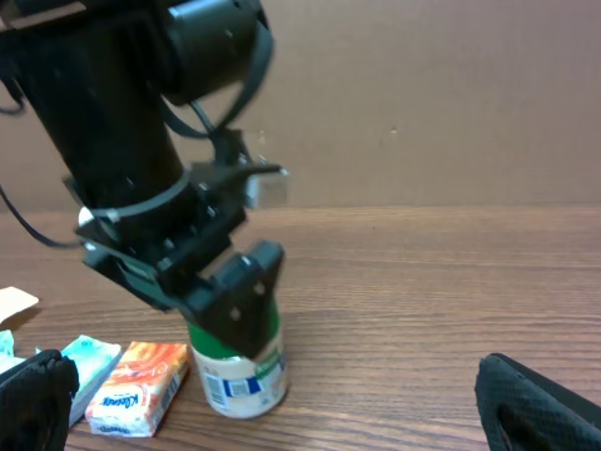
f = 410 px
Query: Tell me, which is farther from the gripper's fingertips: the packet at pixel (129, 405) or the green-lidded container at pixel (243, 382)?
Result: The packet.
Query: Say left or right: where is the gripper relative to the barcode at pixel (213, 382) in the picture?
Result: Right.
